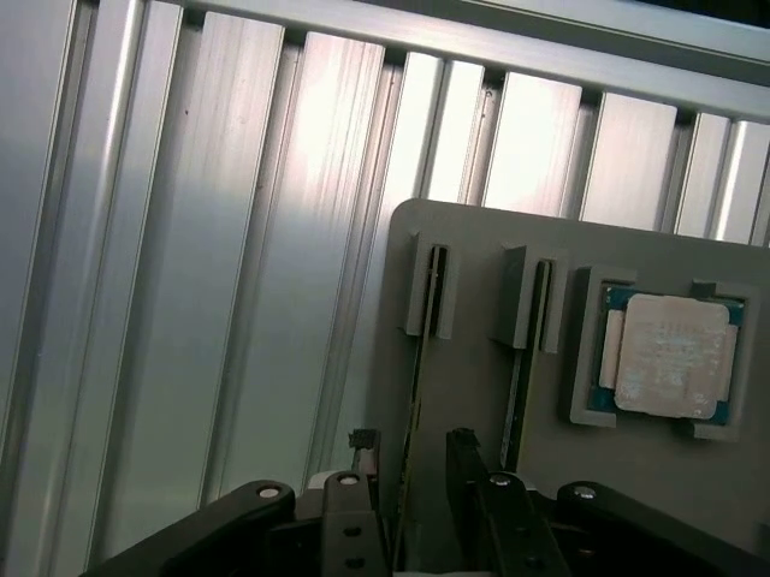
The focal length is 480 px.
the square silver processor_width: 1.5 inches
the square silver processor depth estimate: 6.7 inches
